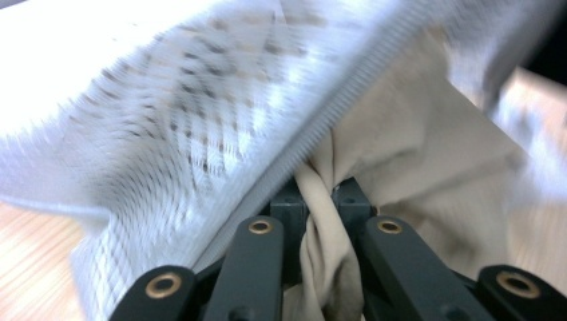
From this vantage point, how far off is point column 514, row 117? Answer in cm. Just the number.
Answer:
28.9
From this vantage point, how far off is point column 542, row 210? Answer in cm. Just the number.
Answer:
23.4
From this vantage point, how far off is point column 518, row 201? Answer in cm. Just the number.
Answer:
23.4
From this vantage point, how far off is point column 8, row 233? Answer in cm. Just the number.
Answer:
19.8
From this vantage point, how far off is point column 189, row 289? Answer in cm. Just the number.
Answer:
5.2
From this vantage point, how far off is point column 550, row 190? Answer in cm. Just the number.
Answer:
24.5
